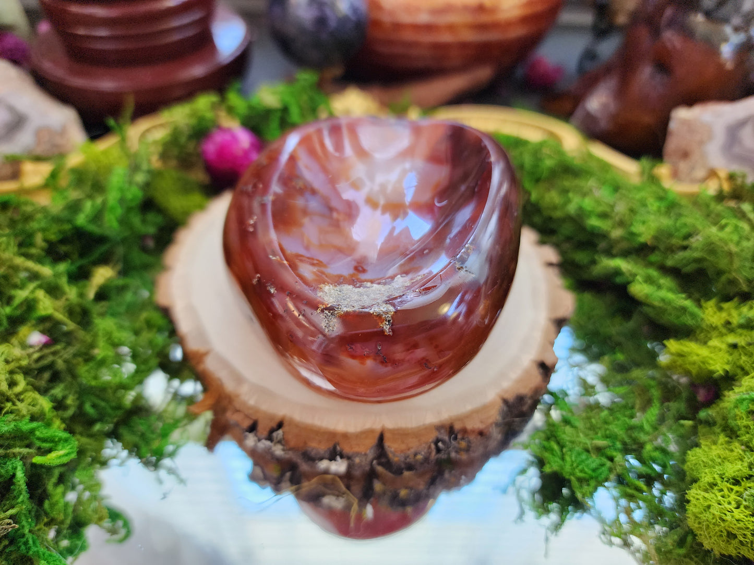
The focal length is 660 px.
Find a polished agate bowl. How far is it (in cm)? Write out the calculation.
Position in the image: (377, 251)
Edges: (250, 305), (517, 189)
Span in the image = sqrt((517 - 250)^2 + (305 - 189)^2) = 291 px
True span ≈ 6.4 cm
Depth = focal length * true span / span in the image = 660 * 6.4 / 291 = 14.5 cm
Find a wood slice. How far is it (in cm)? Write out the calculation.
Position in the image: (350, 422)
Edges: (184, 347), (546, 383)
Span in the image = sqrt((546 - 184)^2 + (383 - 347)^2) = 364 px
True span ≈ 8.4 cm
Depth = focal length * true span / span in the image = 660 * 8.4 / 364 = 15.2 cm
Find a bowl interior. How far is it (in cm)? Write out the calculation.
Position in the image: (379, 198)
Edges: (273, 222), (490, 172)
Span in the image = sqrt((490 - 273)^2 + (222 - 172)^2) = 223 px
True span ≈ 5.3 cm
Depth = focal length * true span / span in the image = 660 * 5.3 / 223 = 15.7 cm
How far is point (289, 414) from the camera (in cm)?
14.5
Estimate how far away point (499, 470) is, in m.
0.157
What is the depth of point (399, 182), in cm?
16.2
